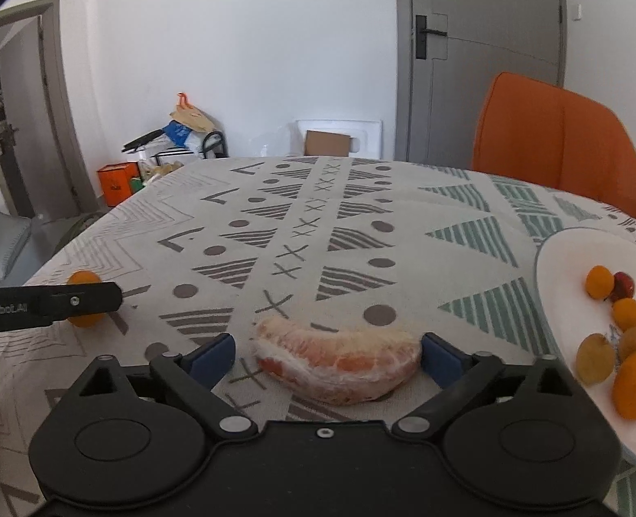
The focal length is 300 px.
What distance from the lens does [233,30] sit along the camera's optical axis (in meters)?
1.268

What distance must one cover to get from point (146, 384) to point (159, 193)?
1.096ft

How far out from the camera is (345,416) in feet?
0.407

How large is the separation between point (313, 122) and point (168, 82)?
1.001 metres

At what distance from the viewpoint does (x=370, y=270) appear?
201mm

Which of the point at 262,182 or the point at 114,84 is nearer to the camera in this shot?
the point at 262,182

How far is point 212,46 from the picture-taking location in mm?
1340

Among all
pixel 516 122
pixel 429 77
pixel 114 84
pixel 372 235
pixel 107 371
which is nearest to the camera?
pixel 107 371

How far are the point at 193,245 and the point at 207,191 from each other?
0.118 m

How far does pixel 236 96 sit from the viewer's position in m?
1.504

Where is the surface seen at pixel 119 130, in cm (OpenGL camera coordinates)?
(-149.0, 96.7, -178.1)

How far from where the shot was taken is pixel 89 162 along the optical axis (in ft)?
6.111

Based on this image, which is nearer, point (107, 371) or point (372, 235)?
point (107, 371)

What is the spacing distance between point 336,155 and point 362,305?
145.5 centimetres

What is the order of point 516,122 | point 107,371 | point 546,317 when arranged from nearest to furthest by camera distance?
point 107,371
point 546,317
point 516,122

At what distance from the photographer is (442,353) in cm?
10.8

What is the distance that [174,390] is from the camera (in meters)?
0.067

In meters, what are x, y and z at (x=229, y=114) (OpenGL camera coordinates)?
(-0.518, 0.836, -1.575)

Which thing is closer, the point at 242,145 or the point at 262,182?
the point at 262,182

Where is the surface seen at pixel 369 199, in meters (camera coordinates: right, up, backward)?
(0.049, 0.056, -0.282)

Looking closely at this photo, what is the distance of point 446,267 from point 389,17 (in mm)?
1462

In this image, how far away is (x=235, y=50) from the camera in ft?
4.393

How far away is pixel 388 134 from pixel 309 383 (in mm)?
1521
